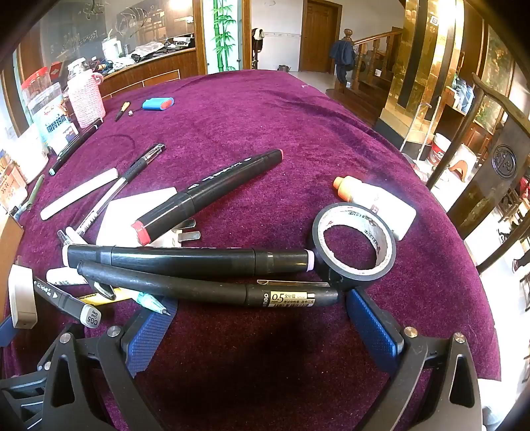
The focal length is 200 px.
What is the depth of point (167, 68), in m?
0.739
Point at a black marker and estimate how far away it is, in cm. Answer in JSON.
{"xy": [189, 260], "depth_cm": 9.2}
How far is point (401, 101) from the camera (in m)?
1.275
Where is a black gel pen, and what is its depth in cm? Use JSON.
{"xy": [212, 287], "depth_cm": 8.8}
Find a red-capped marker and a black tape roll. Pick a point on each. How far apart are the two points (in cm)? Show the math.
Red-capped marker: at (209, 196), depth ≈ 12.9 cm
Black tape roll: at (354, 247), depth ≈ 13.2 cm
Difference in the image plane ≈ 10.6 cm
Depth difference = 13.2 − 12.9 = 0.3 cm
Straight-line distance = √(difference in the image plane² + depth difference²) = √(10.6² + 0.3²) = 10.6 cm
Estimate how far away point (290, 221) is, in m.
0.146
